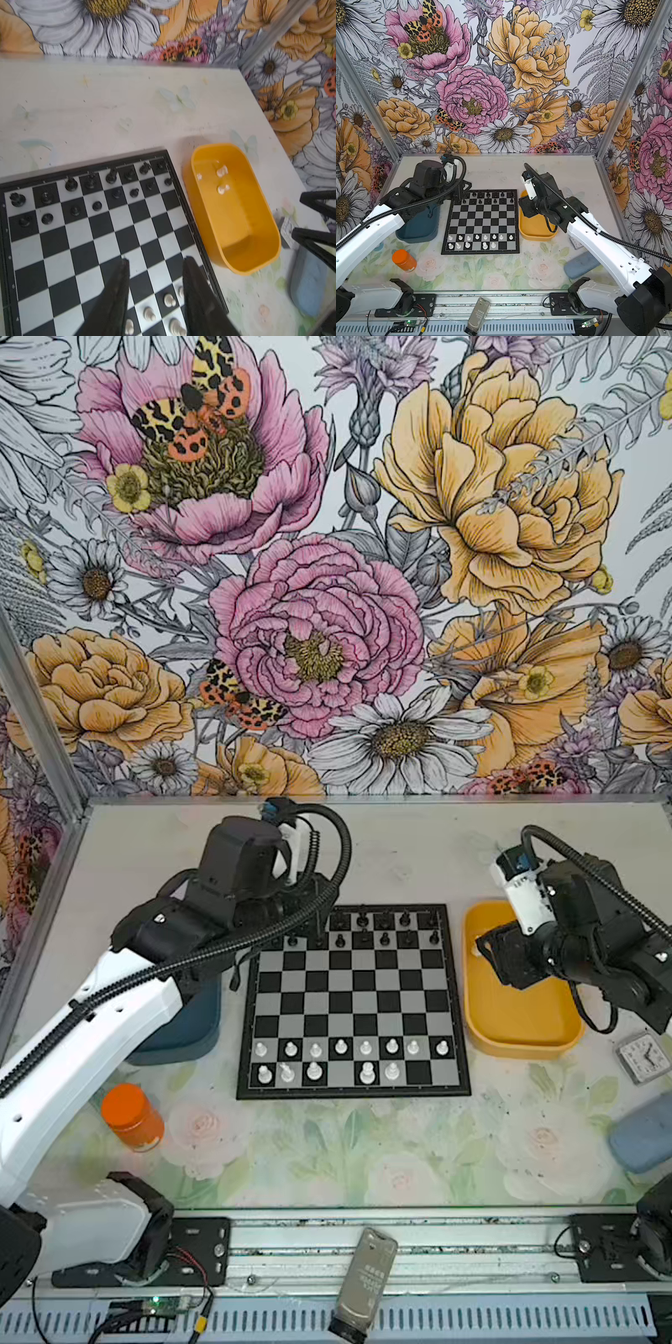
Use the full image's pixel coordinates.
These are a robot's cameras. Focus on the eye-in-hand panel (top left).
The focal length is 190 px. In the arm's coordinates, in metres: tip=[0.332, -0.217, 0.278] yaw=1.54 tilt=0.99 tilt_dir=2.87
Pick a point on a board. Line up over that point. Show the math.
Board: pixel (81, 256)
Going straight down, the gripper lands at: (101, 268)
Error right in the picture ≈ -0.032 m
Error up in the picture ≈ 0.017 m
Picture right, in the arm's axes = (cos(yaw), sin(yaw)) = (cos(1.54), sin(1.54)) = (0.031, 1.000)
Picture up, in the arm's axes = (-sin(yaw), cos(yaw)) = (-1.000, 0.031)
Move = error right × picture right + error up × picture up = -0.032 × (0.031, 1.000) + 0.017 × (-1.000, 0.031) = (-0.018, -0.031) m
New position = tip + move = (0.332, -0.217) + (-0.018, -0.031) = (0.314, -0.248) m
Distance to move = √((-0.018)² + (-0.031)²) = 0.036 m
Lined up already (within 0.02 m)? 0.036 ≥ 0.02, so no
